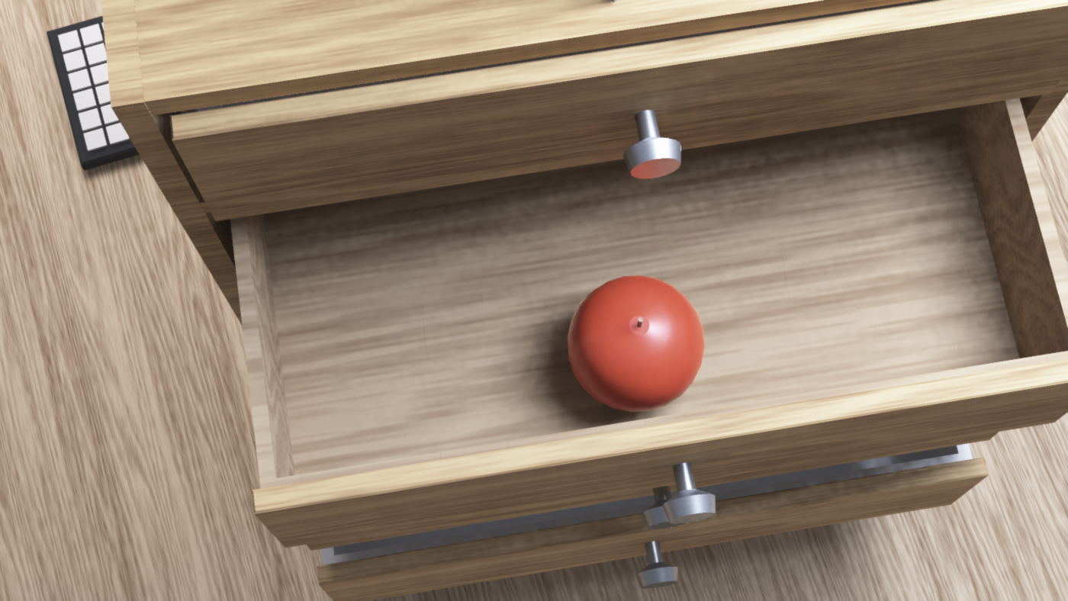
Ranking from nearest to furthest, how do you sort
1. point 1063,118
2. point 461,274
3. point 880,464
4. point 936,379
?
point 936,379
point 461,274
point 880,464
point 1063,118

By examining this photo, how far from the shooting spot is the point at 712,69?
737mm

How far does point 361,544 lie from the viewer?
3.685ft

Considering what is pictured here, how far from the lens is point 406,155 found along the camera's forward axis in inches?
30.43

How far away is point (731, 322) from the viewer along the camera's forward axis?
91.9cm

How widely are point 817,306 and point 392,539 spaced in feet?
1.200

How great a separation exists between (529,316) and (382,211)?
0.106 metres

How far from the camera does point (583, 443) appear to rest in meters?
0.795

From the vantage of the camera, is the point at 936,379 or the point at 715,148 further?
the point at 715,148

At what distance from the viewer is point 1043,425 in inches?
50.70

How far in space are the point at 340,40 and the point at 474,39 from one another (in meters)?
0.058

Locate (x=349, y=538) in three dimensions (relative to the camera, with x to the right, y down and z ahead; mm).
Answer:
(-112, 145, 986)

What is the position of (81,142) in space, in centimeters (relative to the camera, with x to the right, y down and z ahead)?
(-37.6, -13.1, 135.0)

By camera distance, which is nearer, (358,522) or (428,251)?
(358,522)

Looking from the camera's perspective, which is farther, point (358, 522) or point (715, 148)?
point (715, 148)

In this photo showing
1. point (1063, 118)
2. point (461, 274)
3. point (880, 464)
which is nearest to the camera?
point (461, 274)

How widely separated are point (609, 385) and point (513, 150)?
0.144 metres

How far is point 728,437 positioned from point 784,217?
0.621 ft

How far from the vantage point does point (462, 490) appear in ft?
2.672

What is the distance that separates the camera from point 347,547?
112.2 centimetres

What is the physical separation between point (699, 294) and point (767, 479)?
257mm

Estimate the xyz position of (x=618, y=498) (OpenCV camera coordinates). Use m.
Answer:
(0.052, 0.122, 1.004)

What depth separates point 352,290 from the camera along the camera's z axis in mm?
926
